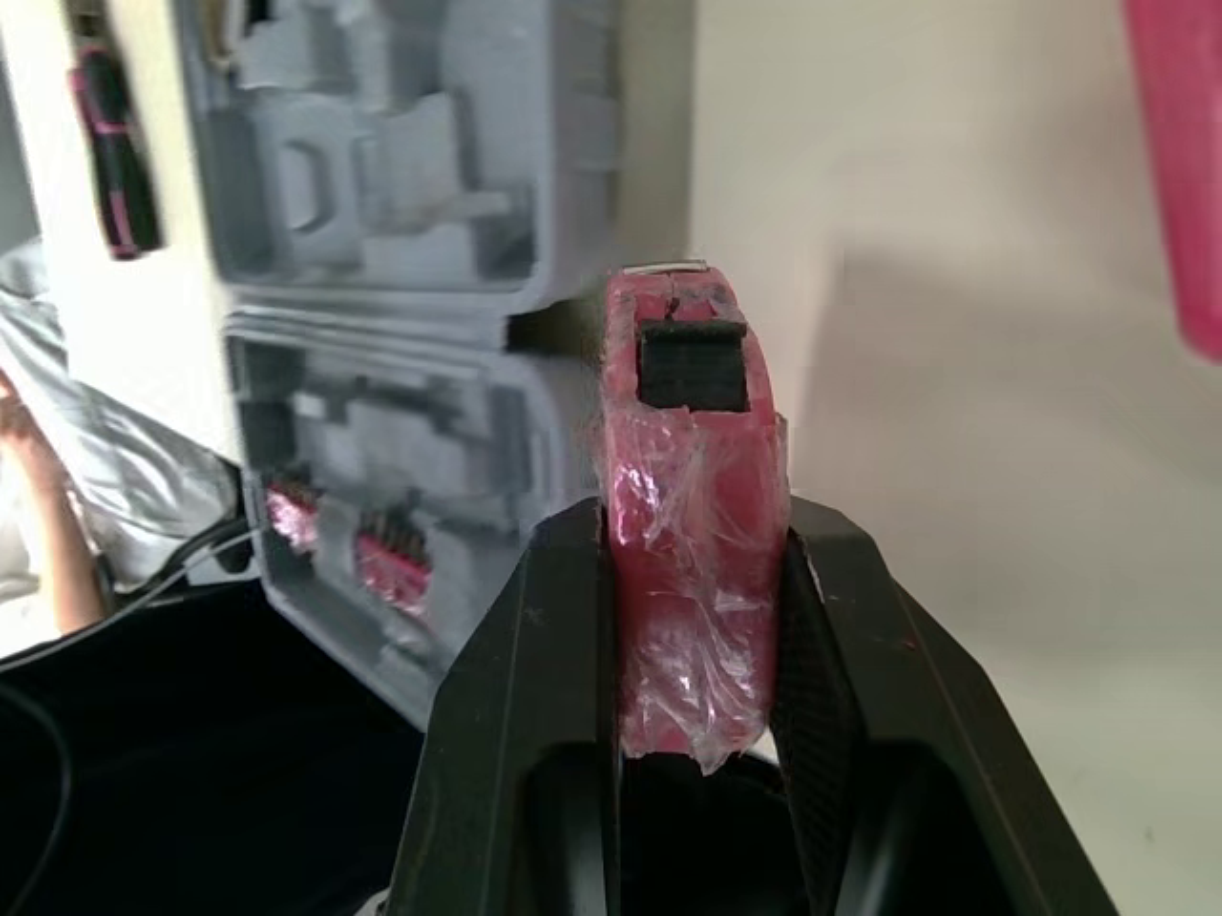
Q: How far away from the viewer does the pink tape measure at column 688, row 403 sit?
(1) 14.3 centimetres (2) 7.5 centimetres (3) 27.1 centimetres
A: 2
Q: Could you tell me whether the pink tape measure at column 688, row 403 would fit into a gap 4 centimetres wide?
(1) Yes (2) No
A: 1
